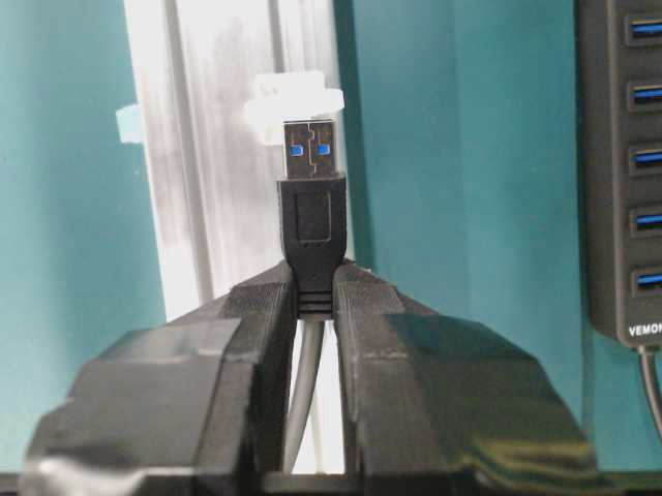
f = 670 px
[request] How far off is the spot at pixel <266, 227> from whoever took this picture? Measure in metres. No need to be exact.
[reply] The camera is 0.21 metres from the spot at pixel <266, 227>.
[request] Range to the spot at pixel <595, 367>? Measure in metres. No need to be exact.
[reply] The depth is 0.26 metres.
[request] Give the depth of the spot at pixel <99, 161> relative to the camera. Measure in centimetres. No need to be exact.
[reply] About 22 centimetres from the camera.
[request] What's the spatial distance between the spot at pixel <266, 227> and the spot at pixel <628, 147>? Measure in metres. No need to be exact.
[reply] The distance is about 0.12 metres.
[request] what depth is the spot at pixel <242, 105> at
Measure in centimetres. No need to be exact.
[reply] That's 20 centimetres.
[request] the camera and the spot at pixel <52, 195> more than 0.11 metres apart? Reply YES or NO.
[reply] YES.
